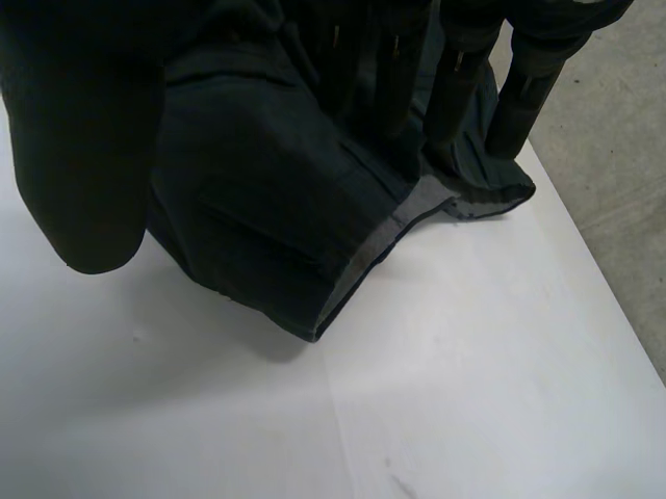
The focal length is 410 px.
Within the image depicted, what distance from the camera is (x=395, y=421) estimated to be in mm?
190

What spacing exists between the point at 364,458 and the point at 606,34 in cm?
71.6

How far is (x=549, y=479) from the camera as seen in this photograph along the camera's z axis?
0.789ft

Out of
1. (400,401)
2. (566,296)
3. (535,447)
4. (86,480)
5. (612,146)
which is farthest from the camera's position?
(612,146)

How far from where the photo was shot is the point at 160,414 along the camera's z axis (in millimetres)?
136

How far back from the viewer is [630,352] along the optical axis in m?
0.466

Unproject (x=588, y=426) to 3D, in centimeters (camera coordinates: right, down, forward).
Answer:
(19.3, 13.5, 30.2)

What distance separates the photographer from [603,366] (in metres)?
0.382

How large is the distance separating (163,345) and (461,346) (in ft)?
0.570

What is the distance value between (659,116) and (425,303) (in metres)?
0.530

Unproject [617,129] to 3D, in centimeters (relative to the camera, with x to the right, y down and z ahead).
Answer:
(41.2, -16.7, 58.0)

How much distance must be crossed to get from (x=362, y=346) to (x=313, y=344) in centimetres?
2.9

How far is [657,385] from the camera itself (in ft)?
1.569

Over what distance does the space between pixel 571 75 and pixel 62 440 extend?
2.509 ft

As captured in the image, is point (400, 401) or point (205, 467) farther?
point (400, 401)

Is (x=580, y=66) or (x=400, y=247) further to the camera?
(x=580, y=66)

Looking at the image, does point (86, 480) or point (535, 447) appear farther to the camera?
point (535, 447)

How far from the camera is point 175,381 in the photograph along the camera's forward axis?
14.4cm

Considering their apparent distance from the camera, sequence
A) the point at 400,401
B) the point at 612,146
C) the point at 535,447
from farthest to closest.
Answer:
the point at 612,146 > the point at 535,447 > the point at 400,401

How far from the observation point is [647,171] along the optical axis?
1.796 feet

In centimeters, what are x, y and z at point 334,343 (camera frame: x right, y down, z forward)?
(0.2, 4.6, 19.2)

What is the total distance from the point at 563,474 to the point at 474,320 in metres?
0.107

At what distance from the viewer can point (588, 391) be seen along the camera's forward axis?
0.331m
